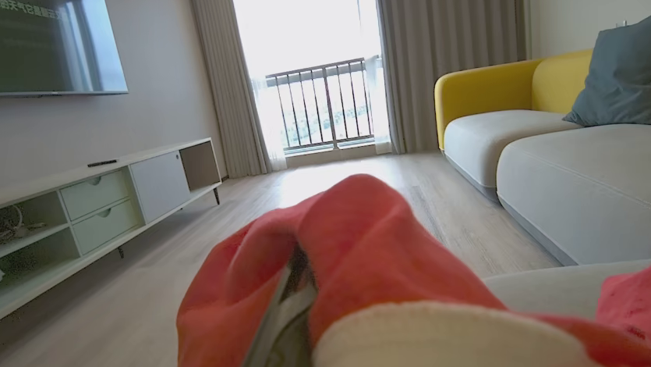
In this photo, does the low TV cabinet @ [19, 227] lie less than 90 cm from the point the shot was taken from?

No.

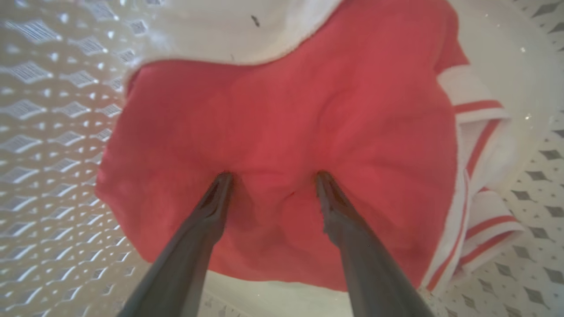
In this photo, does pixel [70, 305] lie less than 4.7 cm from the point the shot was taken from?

No.

